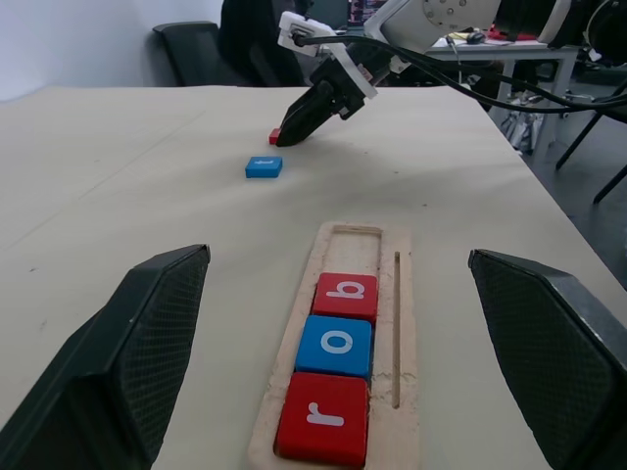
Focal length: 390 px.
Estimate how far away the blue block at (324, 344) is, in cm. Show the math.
Actual span ≈ 2.9 cm
Endpoints: (300, 342), (369, 350)
Span in the image = sqrt((369 - 300)^2 + (350 - 342)^2) = 69 px
Depth = focal length * actual span / span in the image = 390 * 2.9 / 69 = 16.4 cm
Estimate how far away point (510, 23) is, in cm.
29.3
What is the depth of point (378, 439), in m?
0.129
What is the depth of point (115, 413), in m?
0.058
